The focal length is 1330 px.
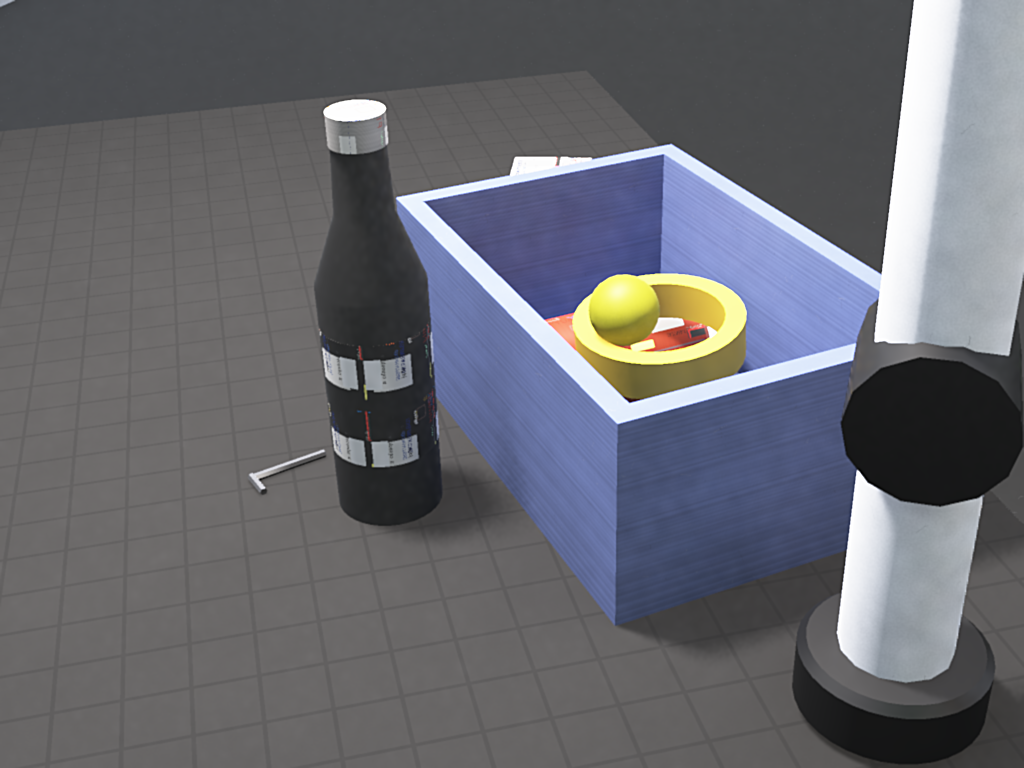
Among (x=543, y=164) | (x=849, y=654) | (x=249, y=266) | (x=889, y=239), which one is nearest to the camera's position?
(x=889, y=239)

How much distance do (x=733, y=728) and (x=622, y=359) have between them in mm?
213

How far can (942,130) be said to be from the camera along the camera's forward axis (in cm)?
45.5

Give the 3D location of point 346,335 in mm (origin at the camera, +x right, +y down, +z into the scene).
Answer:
(-85, -25, 684)

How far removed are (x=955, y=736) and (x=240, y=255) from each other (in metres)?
0.69

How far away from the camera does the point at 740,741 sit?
1.953 ft

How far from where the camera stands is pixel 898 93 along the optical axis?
346.0 centimetres

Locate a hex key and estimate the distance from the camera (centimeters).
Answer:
(282, 468), 79.0 centimeters

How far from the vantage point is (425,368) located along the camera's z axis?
2.328 ft

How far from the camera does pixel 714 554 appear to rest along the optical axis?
0.67 m

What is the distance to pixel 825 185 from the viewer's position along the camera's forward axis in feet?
9.65

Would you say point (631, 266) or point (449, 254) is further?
point (631, 266)

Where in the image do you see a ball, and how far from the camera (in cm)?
[624,310], 72.3 cm

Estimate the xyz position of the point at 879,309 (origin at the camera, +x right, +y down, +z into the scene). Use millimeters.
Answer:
(142, -29, 512)

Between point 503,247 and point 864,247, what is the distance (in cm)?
192.7

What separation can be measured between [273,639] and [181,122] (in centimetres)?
81.2

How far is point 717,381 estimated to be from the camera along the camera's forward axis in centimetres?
63.3

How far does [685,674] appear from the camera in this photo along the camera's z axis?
2.078 feet

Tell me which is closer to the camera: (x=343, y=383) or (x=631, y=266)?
(x=343, y=383)
